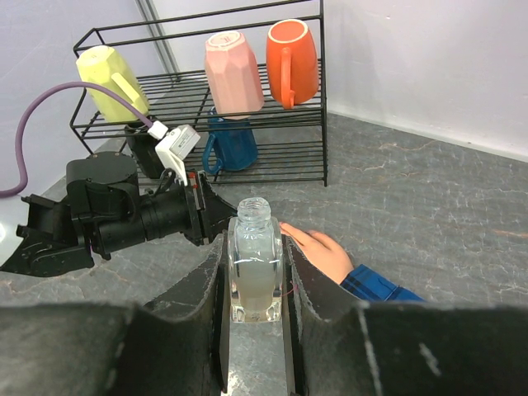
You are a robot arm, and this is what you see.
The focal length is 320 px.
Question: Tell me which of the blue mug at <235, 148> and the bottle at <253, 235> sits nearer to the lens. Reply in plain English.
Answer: Between the blue mug at <235, 148> and the bottle at <253, 235>, the lens is nearest to the bottle.

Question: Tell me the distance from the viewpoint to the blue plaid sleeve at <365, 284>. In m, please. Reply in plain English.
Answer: The estimated depth of the blue plaid sleeve at <365, 284> from the camera is 0.407 metres.

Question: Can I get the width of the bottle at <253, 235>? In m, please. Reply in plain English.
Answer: Edge to edge, the bottle at <253, 235> spans 0.019 metres.

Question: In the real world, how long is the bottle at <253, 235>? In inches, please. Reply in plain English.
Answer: The longest side of the bottle at <253, 235> is approximately 1.9 inches.

